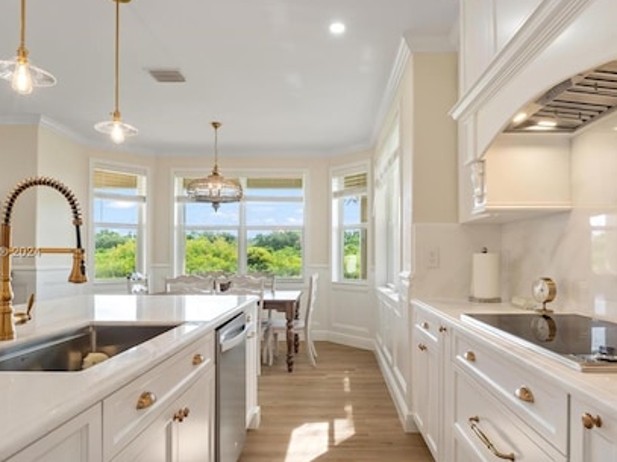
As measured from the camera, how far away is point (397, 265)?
332cm

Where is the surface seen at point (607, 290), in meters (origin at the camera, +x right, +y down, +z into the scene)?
(1.24, 0.25, 1.60)

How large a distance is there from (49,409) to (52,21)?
3054 mm

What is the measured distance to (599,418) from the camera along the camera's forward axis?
0.77 metres

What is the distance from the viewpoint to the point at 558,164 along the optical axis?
1.95 m

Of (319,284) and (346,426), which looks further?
(319,284)

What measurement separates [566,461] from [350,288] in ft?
14.9

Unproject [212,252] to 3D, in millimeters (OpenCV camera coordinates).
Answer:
(-1399, 335, 6131)

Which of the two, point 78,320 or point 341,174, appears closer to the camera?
point 78,320

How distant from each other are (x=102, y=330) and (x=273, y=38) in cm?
228

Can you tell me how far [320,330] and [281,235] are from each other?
1.52 m

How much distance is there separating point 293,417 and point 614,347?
2.33m

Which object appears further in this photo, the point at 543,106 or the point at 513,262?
the point at 513,262

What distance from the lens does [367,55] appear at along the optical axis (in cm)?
318

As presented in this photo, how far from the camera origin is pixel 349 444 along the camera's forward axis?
8.12 feet

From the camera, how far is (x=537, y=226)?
7.16 ft

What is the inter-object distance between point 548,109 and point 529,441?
133 cm

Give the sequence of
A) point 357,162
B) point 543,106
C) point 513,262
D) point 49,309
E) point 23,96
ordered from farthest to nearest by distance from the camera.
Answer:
point 357,162, point 23,96, point 513,262, point 49,309, point 543,106

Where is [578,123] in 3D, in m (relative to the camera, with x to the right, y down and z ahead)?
(1.24, -0.49, 1.82)

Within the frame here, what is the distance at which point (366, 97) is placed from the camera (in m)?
4.00

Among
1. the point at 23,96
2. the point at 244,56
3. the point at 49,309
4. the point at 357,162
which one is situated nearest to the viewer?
the point at 49,309

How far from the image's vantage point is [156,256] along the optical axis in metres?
6.09

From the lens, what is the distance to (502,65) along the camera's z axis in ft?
5.34
